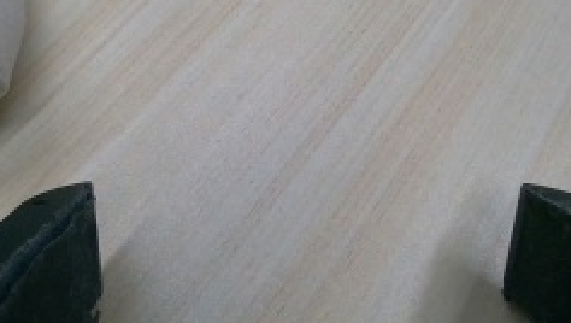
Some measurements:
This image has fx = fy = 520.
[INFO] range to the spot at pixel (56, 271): 3in.
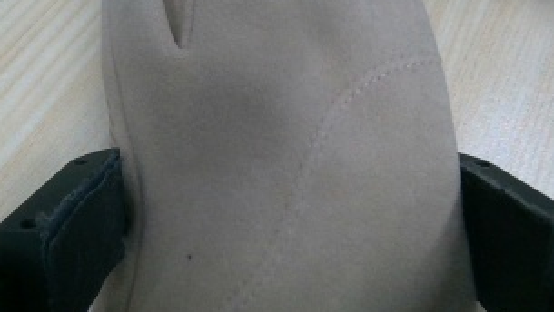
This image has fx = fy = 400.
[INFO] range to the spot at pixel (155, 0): 4in.
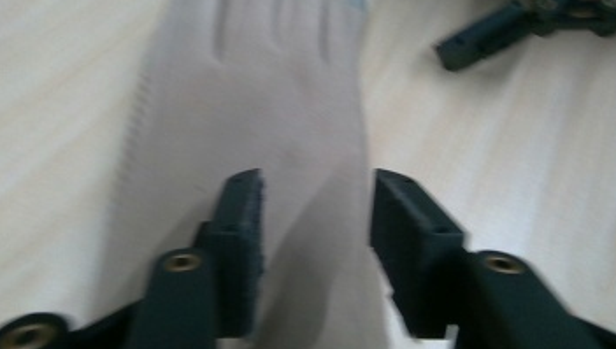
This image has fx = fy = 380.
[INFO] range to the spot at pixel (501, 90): 8in.
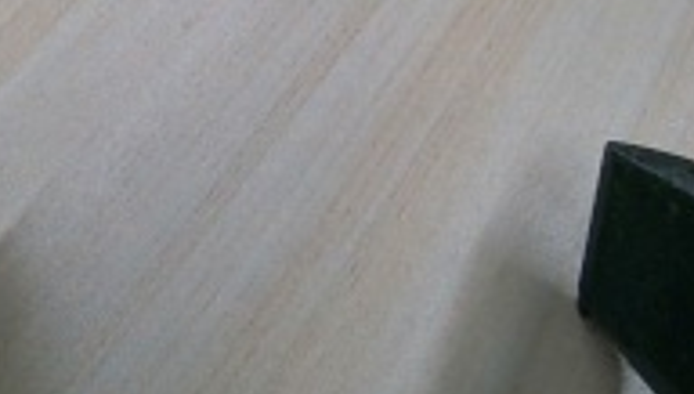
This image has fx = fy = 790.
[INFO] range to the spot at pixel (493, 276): 5in.
